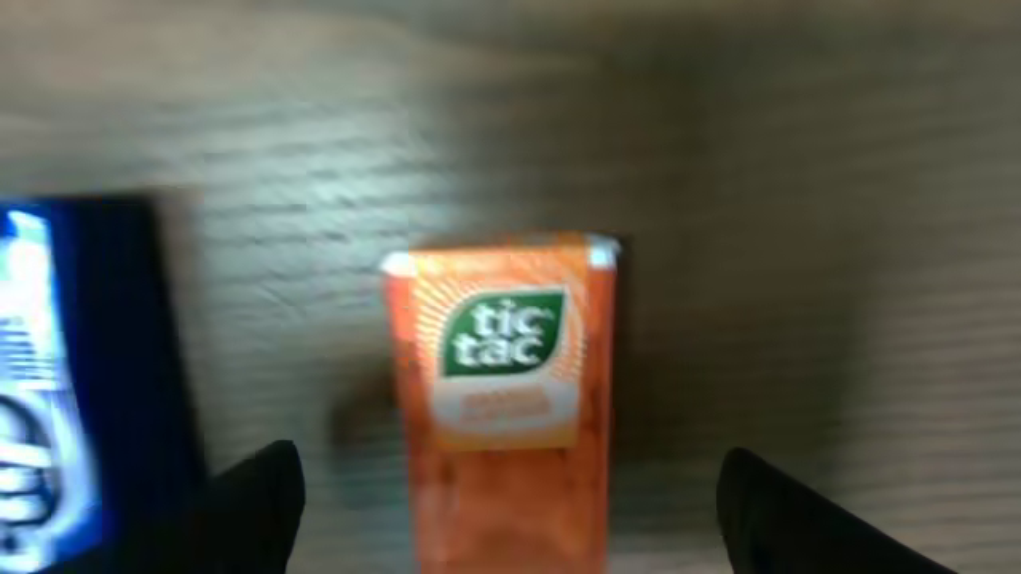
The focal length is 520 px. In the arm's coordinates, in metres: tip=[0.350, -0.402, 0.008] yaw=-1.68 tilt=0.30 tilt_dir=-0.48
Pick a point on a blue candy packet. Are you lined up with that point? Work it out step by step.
Blue candy packet: at (66, 383)
Going straight down, the gripper lands at: (500, 479)
Offset right in the image ≈ -0.073 m
Offset up in the image ≈ 0.021 m
Image right, in the arm's axes = (cos(yaw), sin(yaw)) = (cos(-1.68), sin(-1.68)) = (-0.109, -0.994)
Image up, in the arm's axes = (-sin(yaw), cos(yaw)) = (0.994, -0.109)
Move = offset right * image right + offset up * image up = -0.073 * (-0.109, -0.994) + 0.021 * (0.994, -0.109) = (0.029, 0.070) m
Target = tip + move = (0.350, -0.402) + (0.029, 0.070) = (0.379, -0.332) m
Distance to move = sqrt(0.029^2 + 0.070^2) = 0.076 m
Lined up (within 0.02 m)? 0.076 >= 0.02, so no
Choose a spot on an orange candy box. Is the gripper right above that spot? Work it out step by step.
Orange candy box: at (503, 397)
Going straight down, the gripper lands at: (500, 479)
Offset right in the image ≈ 0.000 m
Offset up in the image ≈ 0.018 m
Image right, in the arm's axes = (cos(yaw), sin(yaw)) = (cos(-1.68), sin(-1.68)) = (-0.109, -0.994)
Image up, in the arm's axes = (-sin(yaw), cos(yaw)) = (0.994, -0.109)
Move = offset right * image right + offset up * image up = 0.000 * (-0.109, -0.994) + 0.018 * (0.994, -0.109) = (0.018, -0.002) m
Target = tip + move = (0.350, -0.402) + (0.018, -0.002) = (0.368, -0.404) m
Distance to move = sqrt(0.018^2 + (-0.002)^2) = 0.018 m
Lined up (within 0.02 m)? 0.018 < 0.02, so yes
